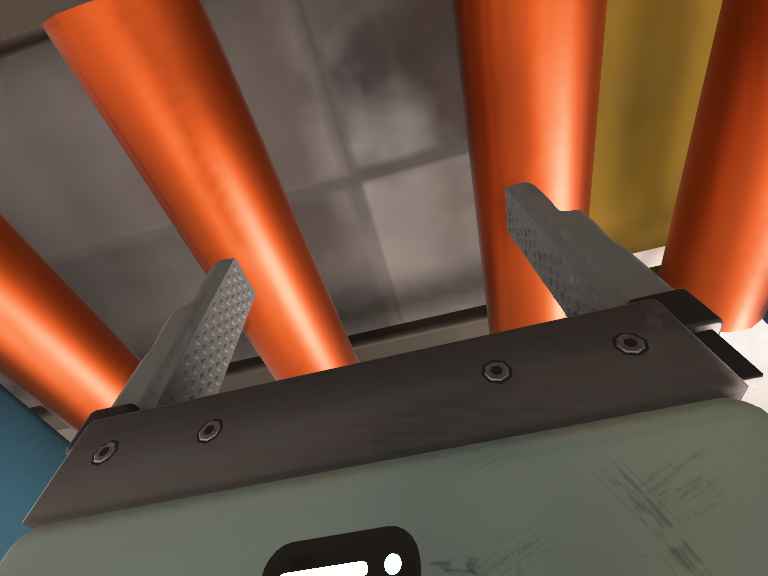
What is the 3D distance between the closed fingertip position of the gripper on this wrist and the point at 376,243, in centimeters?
16.3

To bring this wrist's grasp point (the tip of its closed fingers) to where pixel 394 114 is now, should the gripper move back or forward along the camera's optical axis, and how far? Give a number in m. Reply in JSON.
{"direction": "forward", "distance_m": 0.103}

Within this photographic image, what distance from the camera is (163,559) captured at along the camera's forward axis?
1.90 inches

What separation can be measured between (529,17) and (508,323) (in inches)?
6.24

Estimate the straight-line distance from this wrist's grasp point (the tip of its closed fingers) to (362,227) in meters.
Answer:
0.156

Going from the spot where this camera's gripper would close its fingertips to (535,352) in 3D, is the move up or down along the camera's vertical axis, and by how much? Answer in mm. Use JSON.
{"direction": "down", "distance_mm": 29}

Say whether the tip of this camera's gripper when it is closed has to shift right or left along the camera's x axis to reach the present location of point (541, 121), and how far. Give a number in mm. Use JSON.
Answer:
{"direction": "right", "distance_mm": 71}

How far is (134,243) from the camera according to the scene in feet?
0.990

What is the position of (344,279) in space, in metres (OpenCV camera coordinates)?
(-0.036, -0.008, 0.334)

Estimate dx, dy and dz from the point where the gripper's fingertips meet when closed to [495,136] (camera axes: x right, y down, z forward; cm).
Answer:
(5.6, -5.0, 1.3)

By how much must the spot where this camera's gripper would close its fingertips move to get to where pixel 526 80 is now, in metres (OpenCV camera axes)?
(0.062, -0.064, -0.006)

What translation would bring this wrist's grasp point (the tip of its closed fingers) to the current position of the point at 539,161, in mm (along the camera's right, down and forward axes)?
(75, -38, 12)

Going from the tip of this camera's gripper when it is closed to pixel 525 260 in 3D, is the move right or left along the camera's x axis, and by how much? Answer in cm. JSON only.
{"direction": "right", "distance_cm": 8.1}

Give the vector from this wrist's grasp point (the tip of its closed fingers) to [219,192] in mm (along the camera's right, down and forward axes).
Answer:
(-69, -25, 15)

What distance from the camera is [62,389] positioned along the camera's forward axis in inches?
9.27

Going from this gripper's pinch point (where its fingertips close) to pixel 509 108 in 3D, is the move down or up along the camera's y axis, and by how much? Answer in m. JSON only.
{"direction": "up", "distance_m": 0.058}

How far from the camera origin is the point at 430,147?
10.60 inches

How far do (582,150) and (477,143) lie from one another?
0.152 feet

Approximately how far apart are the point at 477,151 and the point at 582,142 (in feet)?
0.149

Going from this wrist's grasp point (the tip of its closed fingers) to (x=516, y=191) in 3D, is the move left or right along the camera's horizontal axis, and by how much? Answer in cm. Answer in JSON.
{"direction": "right", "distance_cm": 5.4}
